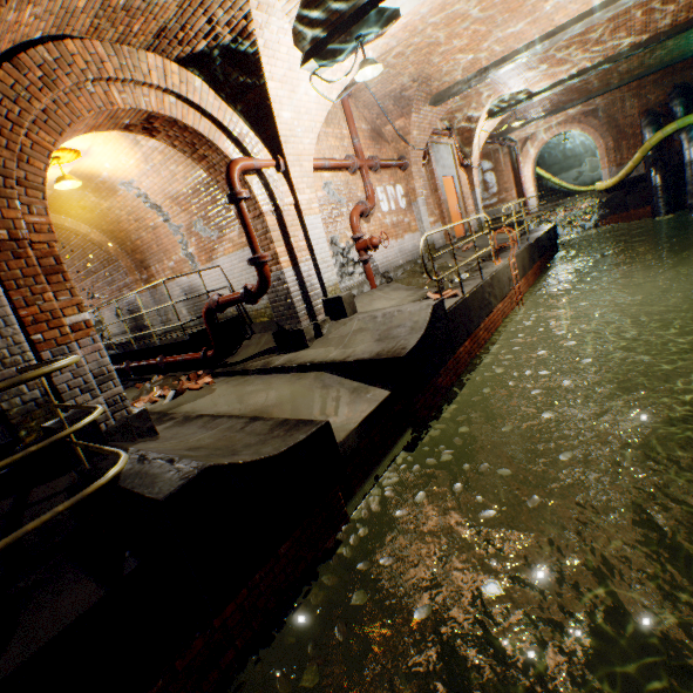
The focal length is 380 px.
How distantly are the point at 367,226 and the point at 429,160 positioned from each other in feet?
15.3

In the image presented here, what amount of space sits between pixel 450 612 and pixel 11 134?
8.31 m

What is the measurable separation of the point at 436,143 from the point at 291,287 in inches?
347

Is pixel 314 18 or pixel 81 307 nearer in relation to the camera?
pixel 81 307

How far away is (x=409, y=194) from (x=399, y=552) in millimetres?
9100

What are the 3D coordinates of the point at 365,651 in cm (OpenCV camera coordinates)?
(20, 323, 402)

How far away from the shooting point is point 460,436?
6.42 m

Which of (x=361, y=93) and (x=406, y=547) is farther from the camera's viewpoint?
(x=361, y=93)

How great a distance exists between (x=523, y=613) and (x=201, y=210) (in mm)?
9578

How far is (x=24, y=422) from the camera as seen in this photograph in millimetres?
3570

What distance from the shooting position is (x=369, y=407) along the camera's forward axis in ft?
15.6

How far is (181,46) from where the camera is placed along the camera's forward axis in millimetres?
4998

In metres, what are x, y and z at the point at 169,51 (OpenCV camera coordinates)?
(-2.42, -4.04, 5.05)

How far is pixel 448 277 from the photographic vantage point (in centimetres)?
895

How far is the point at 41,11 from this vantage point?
12.0ft

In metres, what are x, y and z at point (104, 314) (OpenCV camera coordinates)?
(-8.67, -1.14, 13.31)

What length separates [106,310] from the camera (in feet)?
43.0

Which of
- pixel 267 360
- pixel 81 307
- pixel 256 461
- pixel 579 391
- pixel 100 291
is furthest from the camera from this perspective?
pixel 100 291

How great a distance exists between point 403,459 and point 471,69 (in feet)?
29.0

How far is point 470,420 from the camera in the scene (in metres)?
6.84

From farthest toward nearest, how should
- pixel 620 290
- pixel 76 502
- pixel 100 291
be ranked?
pixel 620 290
pixel 100 291
pixel 76 502

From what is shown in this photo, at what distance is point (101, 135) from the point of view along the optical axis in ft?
21.4

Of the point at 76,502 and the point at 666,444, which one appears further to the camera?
the point at 666,444
